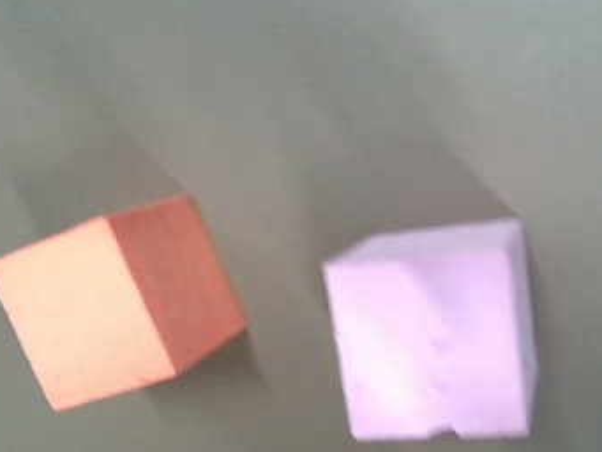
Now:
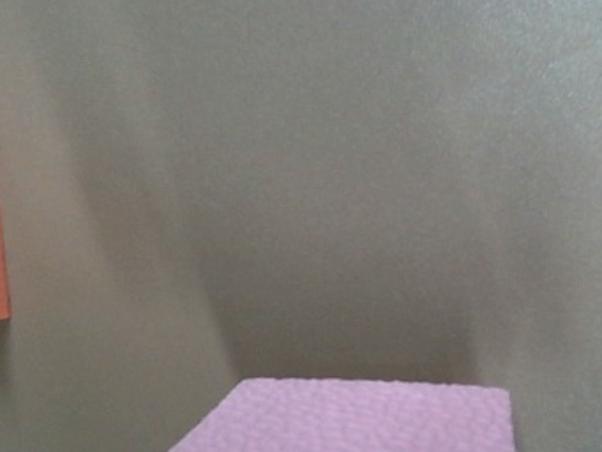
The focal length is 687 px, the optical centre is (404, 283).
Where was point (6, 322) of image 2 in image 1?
[245, 328]
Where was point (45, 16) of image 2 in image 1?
[207, 106]
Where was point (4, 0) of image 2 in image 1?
[175, 105]
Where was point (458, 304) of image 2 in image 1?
[562, 204]
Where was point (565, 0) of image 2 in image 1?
out of view
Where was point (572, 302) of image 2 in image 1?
out of view
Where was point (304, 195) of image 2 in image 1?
[428, 165]
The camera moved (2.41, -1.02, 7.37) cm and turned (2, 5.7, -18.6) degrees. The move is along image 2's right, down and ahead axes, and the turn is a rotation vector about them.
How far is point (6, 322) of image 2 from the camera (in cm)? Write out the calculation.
Match in image 1: (245, 328)
Lens distortion: small
With the camera's turn undone = (245, 328) rotated by (-2, -5.7, 18.6) degrees = (162, 287)
Disparity in x = 162 − 6 = 156 px
Pixels from centre = 162 − 404 = -242 px
Depth = (focal length × move right − pixels from centre × move ahead) / disparity = (687 × 2.41 − (-242) × 7.37) / 156 = (1655.67 − (-1783.54)) / 156 = 3439.21 / 156 = 22.0 cm
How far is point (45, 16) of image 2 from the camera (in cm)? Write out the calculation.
Match in image 1: (207, 106)
Lens distortion: small
With the camera's turn undone = (207, 106) rotated by (-2, -5.7, 18.6) degrees = (200, 61)
Disparity in x = 200 − 45 = 155 px
Pixels from centre = 200 − 404 = -204 px
Depth = (focal length × move right − pixels from centre × move ahead) / disparity = (687 × 2.41 − (-204) × 7.37) / 155 = (1655.67 − (-1503.48)) / 155 = 3159.15 / 155 = 20.4 cm
